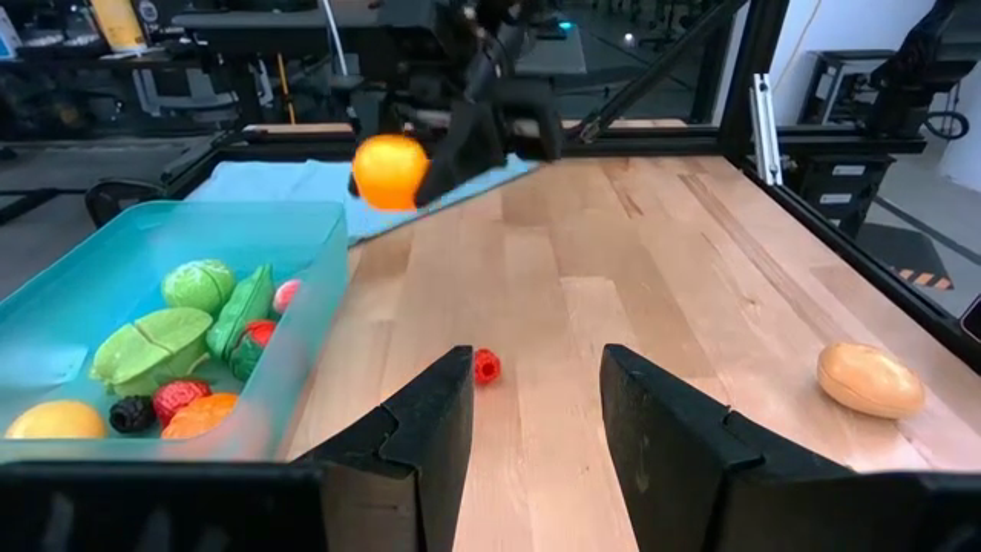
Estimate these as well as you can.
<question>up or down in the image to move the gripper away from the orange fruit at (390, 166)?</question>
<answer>Down.</answer>
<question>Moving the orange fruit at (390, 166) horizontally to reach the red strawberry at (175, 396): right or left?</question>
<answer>Left.</answer>
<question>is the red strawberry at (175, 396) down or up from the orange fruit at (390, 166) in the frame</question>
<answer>Down.</answer>
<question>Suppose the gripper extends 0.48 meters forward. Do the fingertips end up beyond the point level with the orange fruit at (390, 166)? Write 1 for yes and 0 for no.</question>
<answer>1</answer>
